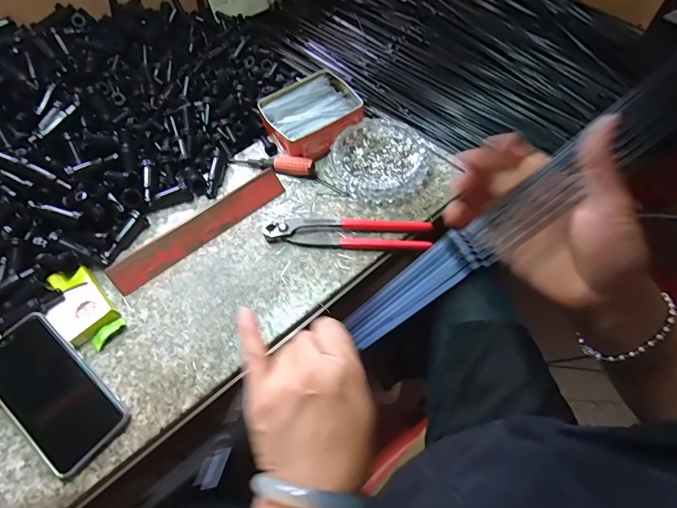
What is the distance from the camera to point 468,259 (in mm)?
260

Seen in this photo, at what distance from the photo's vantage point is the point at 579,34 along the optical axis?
548 mm

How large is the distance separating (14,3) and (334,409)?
0.74 metres

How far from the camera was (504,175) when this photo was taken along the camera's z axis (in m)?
0.28

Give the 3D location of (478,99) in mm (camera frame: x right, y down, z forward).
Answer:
(202, -223, 568)

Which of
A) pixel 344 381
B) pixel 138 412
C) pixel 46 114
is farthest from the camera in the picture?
pixel 46 114

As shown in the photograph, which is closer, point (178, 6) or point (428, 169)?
point (428, 169)

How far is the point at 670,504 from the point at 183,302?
441mm

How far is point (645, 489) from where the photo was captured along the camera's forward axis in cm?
23.7

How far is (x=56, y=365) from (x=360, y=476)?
0.34 m

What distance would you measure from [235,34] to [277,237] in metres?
0.40

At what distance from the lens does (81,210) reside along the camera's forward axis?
0.47 m

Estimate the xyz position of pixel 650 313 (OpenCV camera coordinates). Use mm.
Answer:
(211, 41, 266)

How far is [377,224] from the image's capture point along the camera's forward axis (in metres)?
0.48

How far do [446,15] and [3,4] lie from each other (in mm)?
658

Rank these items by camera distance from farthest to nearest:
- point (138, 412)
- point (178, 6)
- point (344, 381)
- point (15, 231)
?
point (178, 6), point (15, 231), point (138, 412), point (344, 381)

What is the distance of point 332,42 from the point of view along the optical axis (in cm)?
65.6

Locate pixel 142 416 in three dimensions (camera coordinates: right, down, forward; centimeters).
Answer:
(-19.5, 16.2, 38.7)

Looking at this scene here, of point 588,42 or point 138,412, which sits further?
point 588,42

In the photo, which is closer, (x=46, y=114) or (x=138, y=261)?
(x=138, y=261)

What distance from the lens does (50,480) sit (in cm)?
36.6

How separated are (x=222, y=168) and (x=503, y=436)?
0.47 meters

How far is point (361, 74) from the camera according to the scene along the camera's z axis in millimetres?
612
